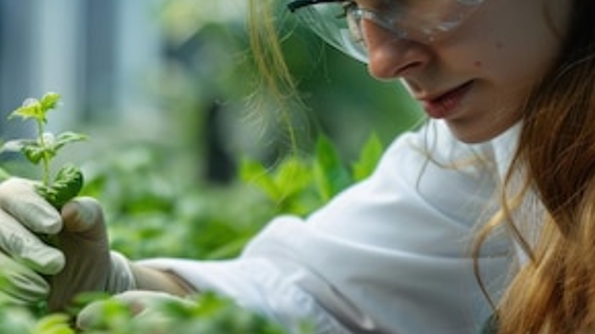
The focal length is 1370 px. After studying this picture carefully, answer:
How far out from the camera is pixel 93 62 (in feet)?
29.9

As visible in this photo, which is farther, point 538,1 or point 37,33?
point 37,33

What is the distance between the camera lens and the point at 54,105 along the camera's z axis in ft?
3.86

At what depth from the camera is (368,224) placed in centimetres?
159

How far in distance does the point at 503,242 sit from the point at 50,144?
60cm

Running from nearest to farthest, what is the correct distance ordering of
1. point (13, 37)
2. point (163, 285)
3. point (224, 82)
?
point (163, 285) < point (224, 82) < point (13, 37)

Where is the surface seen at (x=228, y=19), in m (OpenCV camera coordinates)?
(-0.29, -0.63, 5.78)

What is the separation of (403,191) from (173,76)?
5816 millimetres

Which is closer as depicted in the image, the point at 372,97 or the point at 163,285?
the point at 163,285

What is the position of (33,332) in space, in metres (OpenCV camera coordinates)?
(-0.16, 0.10, 0.81)

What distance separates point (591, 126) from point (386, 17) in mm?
212

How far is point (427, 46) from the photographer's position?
4.07 ft

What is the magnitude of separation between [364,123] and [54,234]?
469 centimetres

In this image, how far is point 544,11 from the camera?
1.27 metres

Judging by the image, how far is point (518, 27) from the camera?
49.4 inches

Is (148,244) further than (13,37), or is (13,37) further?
(13,37)

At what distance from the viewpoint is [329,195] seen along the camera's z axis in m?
1.91

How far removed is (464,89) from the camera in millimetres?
1272

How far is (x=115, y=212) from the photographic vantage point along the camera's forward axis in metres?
2.19

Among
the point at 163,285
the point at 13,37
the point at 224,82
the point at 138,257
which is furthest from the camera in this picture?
the point at 13,37

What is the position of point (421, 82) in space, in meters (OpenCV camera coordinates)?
(0.12, -0.08, 1.26)

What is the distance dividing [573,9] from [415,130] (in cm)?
43

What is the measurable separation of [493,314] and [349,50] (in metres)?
0.32
